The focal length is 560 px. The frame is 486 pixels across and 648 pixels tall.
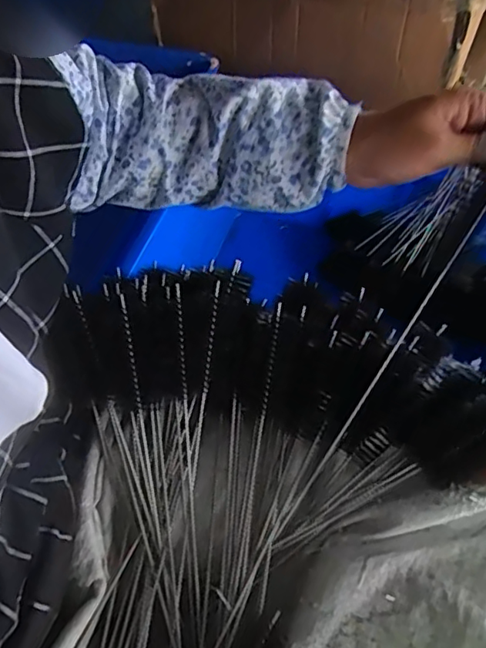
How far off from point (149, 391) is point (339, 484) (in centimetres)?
15.8

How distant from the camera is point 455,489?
41.2 centimetres

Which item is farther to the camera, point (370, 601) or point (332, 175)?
point (370, 601)

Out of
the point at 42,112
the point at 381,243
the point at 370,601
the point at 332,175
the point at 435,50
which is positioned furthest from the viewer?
the point at 435,50

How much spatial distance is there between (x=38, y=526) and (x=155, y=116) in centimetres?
27.5

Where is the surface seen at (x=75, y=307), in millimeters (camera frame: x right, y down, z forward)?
(-118, -12, 387)

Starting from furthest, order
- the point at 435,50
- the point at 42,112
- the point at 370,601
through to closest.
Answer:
1. the point at 435,50
2. the point at 370,601
3. the point at 42,112

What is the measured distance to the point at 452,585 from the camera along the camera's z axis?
1.293 ft

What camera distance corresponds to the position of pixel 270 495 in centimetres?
43.4

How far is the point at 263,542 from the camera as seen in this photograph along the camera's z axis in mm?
421

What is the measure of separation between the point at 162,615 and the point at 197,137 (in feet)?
1.079

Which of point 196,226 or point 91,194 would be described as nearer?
point 91,194

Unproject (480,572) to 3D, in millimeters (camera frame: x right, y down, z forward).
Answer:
(155, 162, 394)

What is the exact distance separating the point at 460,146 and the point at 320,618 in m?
0.312

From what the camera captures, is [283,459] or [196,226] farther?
[196,226]

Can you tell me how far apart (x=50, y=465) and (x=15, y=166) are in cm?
21.4

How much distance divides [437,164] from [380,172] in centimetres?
3.4

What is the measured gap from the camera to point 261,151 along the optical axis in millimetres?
346

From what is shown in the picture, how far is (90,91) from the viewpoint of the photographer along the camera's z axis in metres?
0.340

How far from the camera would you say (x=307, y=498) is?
0.436m

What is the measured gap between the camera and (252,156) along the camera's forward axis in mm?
350

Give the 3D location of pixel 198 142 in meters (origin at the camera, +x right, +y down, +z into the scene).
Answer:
(-0.029, -0.118, 0.355)

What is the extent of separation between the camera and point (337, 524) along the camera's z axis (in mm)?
431
